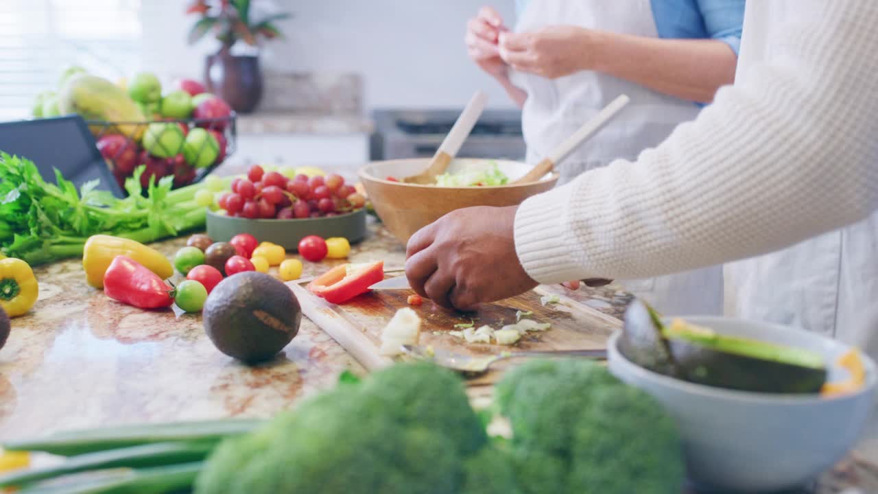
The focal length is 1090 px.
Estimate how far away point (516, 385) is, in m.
0.811
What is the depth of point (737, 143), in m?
0.896
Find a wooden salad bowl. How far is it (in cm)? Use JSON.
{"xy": [439, 199], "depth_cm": 130.2}
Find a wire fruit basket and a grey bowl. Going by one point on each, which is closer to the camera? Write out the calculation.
Wire fruit basket: at (165, 147), depth: about 158.8 cm
Grey bowl: at (288, 228), depth: about 140.1 cm
Depths: 140.1 < 158.8
Answer: grey bowl
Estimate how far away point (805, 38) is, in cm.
87.9
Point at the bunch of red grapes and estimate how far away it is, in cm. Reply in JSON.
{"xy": [289, 196], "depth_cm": 142.4}
